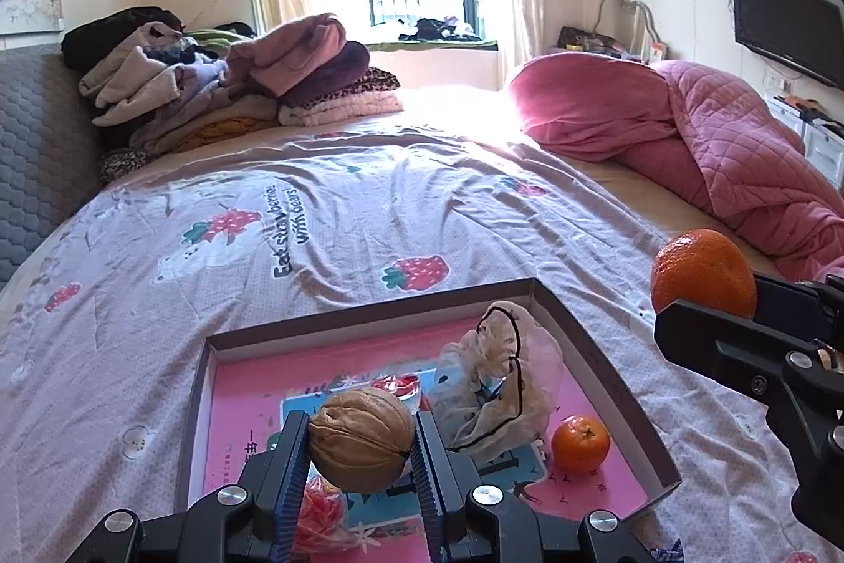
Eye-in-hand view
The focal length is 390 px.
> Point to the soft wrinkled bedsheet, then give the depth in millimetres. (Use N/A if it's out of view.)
column 153, row 269, 444 mm
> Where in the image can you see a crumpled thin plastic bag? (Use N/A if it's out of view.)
column 502, row 381
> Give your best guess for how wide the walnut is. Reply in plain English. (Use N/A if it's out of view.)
I'd say 28 mm.
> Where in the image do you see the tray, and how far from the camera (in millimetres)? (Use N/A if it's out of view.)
column 626, row 419, 219 mm
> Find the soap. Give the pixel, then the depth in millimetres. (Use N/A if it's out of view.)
N/A
